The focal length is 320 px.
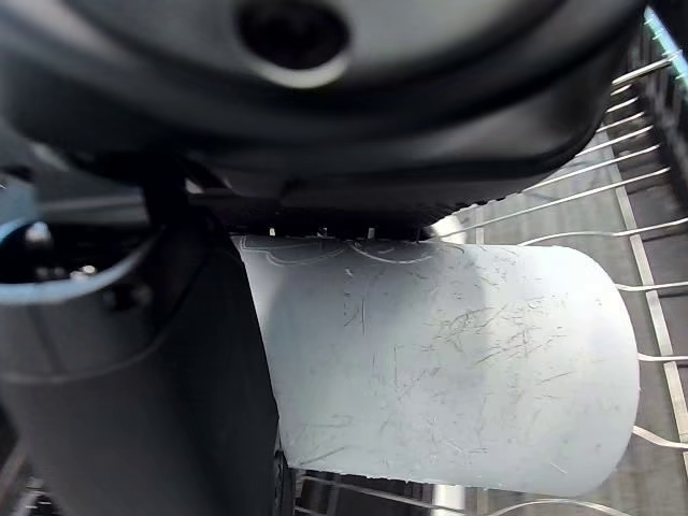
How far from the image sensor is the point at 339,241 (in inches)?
3.58

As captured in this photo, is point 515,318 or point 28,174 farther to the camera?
point 515,318

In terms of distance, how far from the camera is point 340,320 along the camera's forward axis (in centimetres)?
8.2

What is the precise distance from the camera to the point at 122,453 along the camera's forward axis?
0.160 feet

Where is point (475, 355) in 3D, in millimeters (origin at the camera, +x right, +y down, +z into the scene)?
(33, 21, 80)

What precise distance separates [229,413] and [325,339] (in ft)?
0.091

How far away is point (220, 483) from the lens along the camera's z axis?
0.060 metres

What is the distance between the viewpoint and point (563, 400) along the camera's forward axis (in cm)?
8.0

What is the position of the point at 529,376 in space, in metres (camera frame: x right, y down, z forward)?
(0.046, 0.026, 0.080)

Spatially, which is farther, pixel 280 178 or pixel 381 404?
pixel 381 404

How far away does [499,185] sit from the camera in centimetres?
6.3

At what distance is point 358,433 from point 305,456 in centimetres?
1.5

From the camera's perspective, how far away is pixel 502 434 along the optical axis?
0.078 metres

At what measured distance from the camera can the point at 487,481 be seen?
0.261 ft

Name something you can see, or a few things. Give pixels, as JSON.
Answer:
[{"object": "cup", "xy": [452, 367]}]

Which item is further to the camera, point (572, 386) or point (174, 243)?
point (572, 386)

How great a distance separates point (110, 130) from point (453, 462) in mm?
94
